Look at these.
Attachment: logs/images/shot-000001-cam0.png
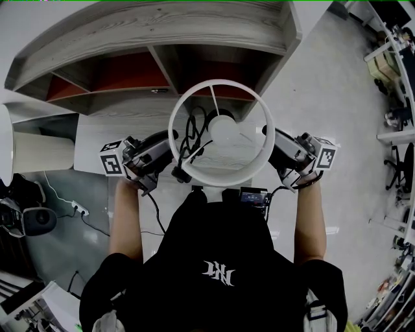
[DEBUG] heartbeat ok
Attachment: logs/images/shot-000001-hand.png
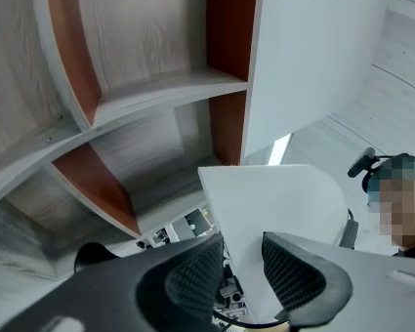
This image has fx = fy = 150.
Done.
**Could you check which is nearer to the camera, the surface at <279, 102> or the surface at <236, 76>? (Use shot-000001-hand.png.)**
surface at <236, 76>

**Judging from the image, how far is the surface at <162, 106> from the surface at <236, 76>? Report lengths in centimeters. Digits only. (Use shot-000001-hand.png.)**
12.3

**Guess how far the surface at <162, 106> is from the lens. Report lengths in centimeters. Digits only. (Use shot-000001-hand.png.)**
16.6

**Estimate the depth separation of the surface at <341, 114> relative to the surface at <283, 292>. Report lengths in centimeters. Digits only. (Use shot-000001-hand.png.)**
105.5

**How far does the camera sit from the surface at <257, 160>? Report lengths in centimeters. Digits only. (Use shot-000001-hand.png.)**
305.4

